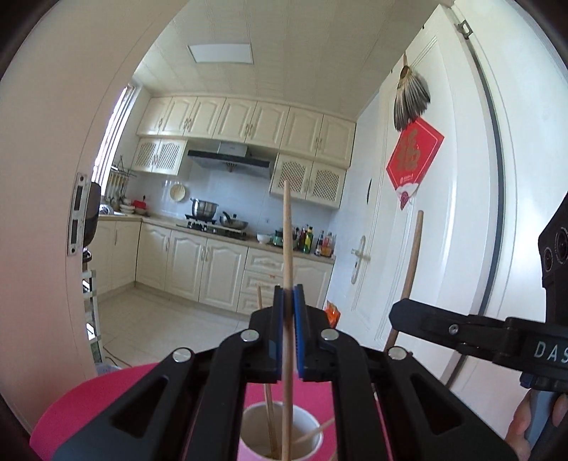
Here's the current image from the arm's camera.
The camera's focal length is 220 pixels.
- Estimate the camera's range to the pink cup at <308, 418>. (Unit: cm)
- 15.4cm
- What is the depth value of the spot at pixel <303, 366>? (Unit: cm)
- 6.5cm
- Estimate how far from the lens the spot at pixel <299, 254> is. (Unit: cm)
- 200.6cm
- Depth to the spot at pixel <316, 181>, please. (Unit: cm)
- 221.6cm
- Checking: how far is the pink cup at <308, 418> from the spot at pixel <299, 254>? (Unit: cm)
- 185.5cm
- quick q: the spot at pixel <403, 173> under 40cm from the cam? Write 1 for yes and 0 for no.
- 0
